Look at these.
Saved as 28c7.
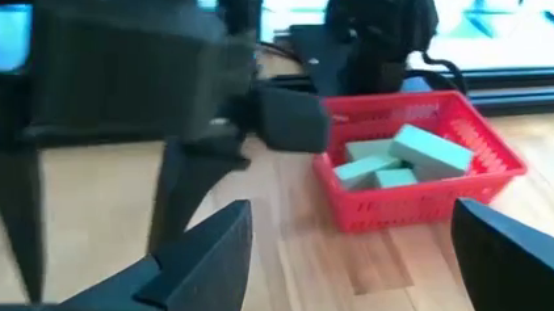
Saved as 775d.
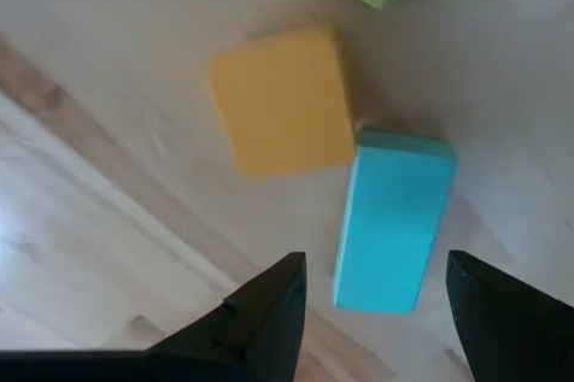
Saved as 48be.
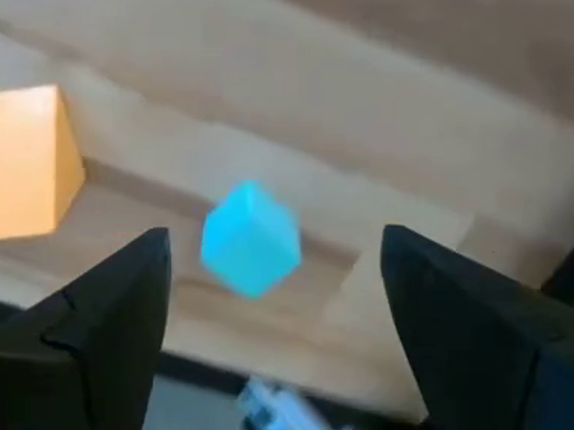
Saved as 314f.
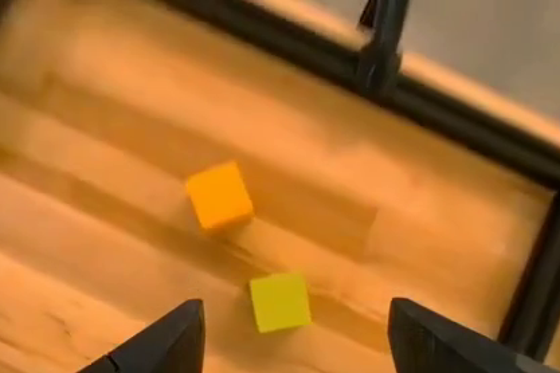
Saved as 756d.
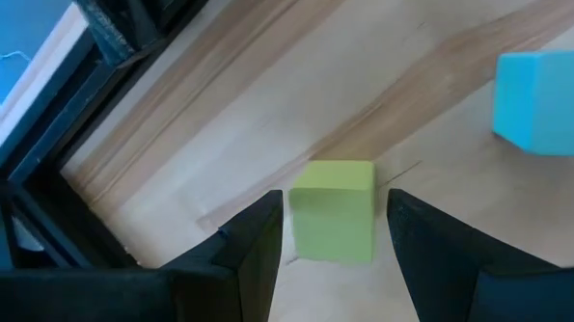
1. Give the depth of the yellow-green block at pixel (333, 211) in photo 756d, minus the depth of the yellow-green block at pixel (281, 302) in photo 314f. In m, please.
-0.129
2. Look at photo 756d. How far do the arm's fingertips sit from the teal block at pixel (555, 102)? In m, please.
0.070
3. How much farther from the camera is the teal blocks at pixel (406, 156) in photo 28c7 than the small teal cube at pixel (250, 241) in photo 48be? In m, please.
0.161
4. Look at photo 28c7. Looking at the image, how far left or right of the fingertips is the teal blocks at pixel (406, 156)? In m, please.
right by 0.061
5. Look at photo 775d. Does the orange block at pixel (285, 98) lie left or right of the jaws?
left
